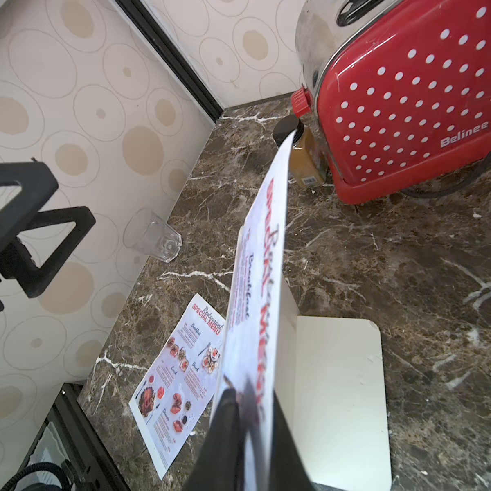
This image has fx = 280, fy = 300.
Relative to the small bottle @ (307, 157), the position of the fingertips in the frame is lower.
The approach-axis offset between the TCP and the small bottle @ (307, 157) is 337 millimeters.
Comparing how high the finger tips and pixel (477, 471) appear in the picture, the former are higher.
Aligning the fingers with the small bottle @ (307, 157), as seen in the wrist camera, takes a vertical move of 16 millimeters up.
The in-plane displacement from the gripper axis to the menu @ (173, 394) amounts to 116 millimeters to the left and 296 millimeters down.
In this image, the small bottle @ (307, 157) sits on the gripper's right.
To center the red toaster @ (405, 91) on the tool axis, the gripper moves 143 millimeters to the right and 93 millimeters up.
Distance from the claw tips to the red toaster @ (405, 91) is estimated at 279 millimeters.
